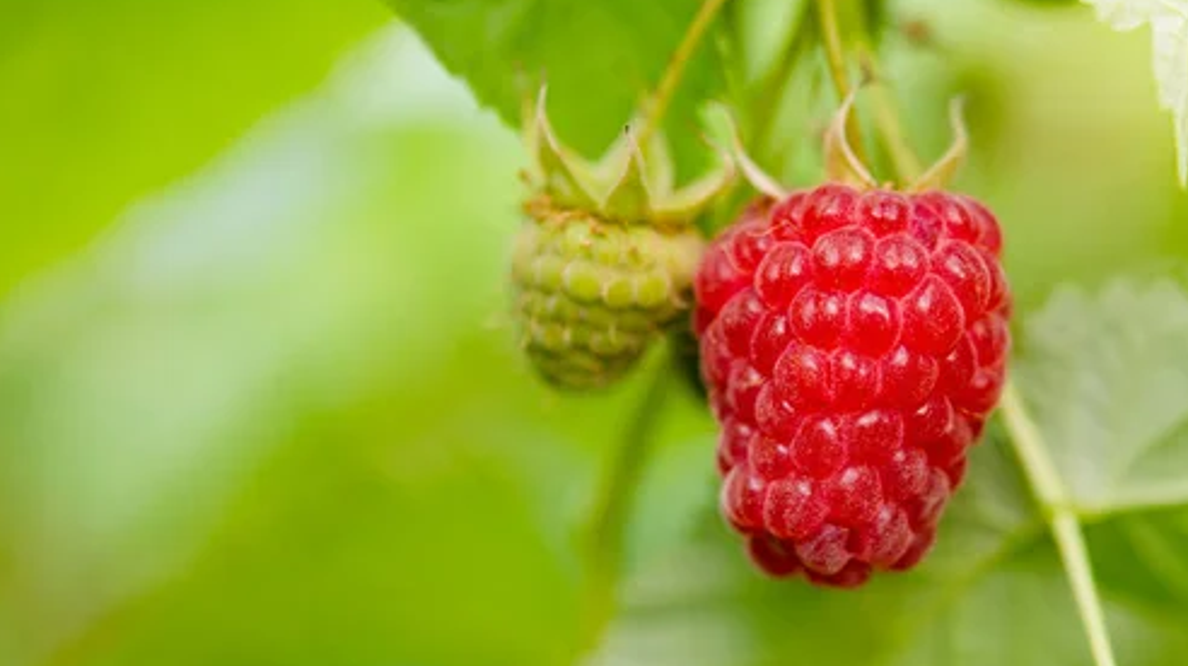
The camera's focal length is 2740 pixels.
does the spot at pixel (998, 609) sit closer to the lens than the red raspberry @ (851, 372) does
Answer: no
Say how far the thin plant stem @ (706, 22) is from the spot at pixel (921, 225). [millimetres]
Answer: 22 millimeters
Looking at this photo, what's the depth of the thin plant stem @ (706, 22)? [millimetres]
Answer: 173 millimeters
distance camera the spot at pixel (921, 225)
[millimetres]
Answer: 160 millimeters
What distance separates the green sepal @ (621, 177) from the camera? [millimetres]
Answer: 168 millimeters
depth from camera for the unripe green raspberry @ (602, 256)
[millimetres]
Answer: 168 millimeters
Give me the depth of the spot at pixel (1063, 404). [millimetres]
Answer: 186 millimeters
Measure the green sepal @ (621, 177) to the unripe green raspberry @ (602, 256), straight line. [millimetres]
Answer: 5 millimeters
